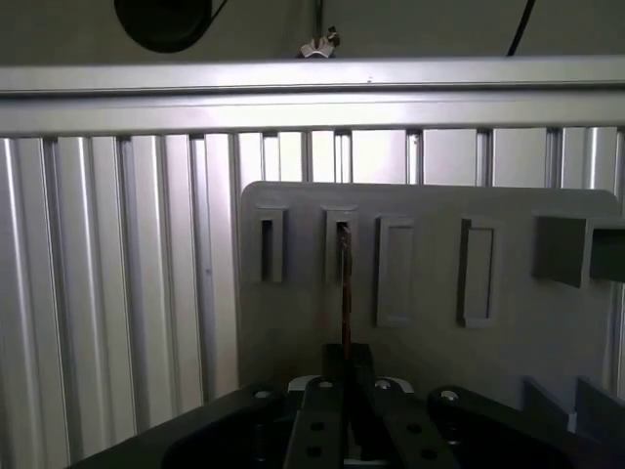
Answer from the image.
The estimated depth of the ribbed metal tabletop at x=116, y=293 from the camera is 8.5 inches.
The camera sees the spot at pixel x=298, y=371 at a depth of 8.4 inches.
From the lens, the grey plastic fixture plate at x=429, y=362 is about 8.4 inches away.
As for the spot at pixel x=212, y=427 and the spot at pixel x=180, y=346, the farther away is the spot at pixel x=180, y=346.
